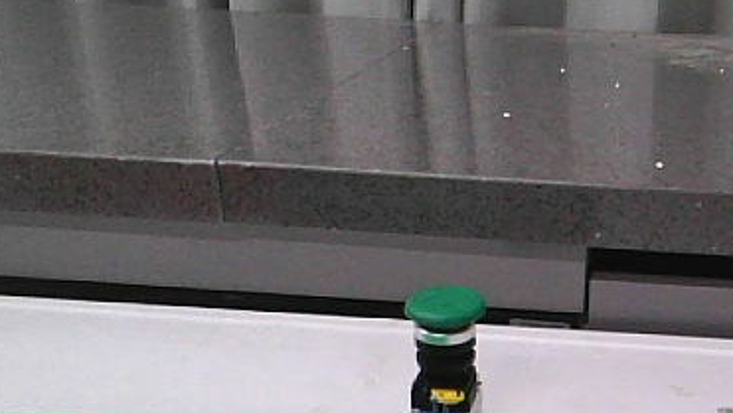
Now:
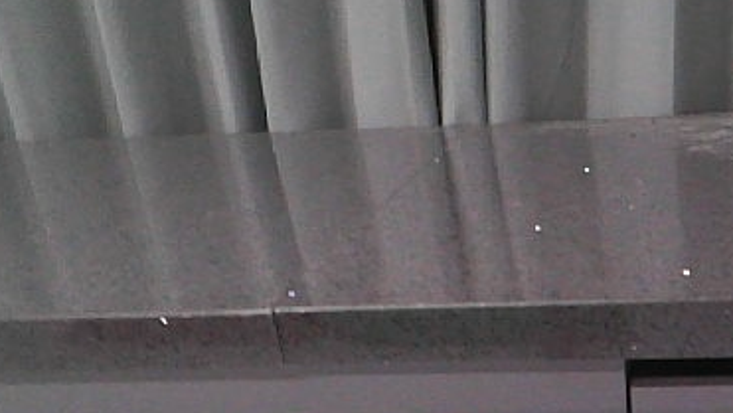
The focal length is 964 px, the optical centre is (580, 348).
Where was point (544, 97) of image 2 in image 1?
[521, 6]
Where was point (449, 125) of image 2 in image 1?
[420, 20]
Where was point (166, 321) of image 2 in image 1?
[100, 162]
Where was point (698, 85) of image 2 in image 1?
[682, 10]
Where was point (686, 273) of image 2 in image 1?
[659, 166]
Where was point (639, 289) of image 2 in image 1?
[608, 175]
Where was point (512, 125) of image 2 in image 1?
[487, 26]
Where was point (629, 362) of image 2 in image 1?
[591, 251]
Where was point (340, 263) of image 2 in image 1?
[293, 127]
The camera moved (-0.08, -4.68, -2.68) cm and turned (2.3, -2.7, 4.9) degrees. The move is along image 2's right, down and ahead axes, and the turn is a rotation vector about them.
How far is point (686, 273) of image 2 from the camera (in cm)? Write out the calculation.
Match in image 1: (659, 166)
Lens distortion: small
Without the rotation = (659, 166) rotated by (-2.3, 2.7, -4.9) degrees = (690, 197)
Parallax in y = 197 − 273 = -76 px
Pixels from centre = 197 − 348 = -151 px
Depth = (focal length × move down − pixels from centre × move ahead) ÷ parallax = (964 × (-4.68) − (-151) × (-2.68)) ÷ (-76) = (-4511.52 − 404.68) ÷ (-76) = -4916.2 ÷ (-76) = 64.7 cm
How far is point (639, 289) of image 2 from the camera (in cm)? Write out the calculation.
Match in image 1: (608, 175)
Lens distortion: small
Without the rotation = (608, 175) rotated by (-2.3, 2.7, -4.9) degrees = (640, 211)
Parallax in y = 211 − 289 = -78 px
Pixels from centre = 211 − 348 = -137 px
Depth = (focal length × move down − pixels from centre × move ahead) ÷ parallax = (964 × (-4.68) − (-137) × (-2.68)) ÷ (-78) = (-4511.52 − 367.16) ÷ (-78) = -4878.68 ÷ (-78) = 62.5 cm
